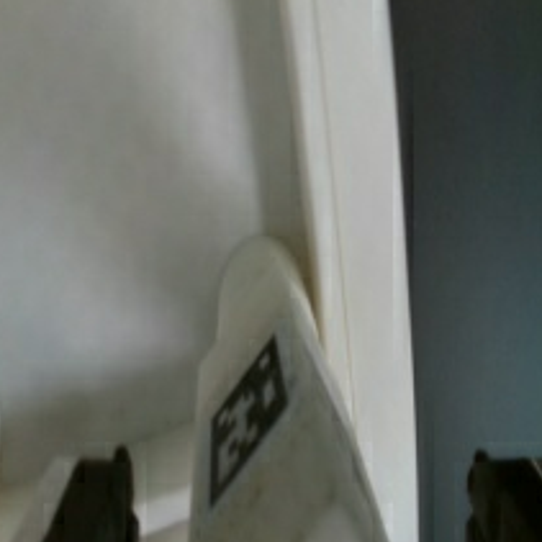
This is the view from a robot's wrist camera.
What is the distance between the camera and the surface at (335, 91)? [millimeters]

Close to 118 millimeters.

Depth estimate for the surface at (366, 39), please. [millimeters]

It's 117 millimeters away.

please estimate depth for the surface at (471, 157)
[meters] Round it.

It's 0.16 meters away.

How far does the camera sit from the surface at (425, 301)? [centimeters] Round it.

Its depth is about 16 centimeters.

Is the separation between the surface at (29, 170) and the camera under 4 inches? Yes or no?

No

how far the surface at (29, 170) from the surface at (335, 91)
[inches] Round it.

It comes to 4 inches.

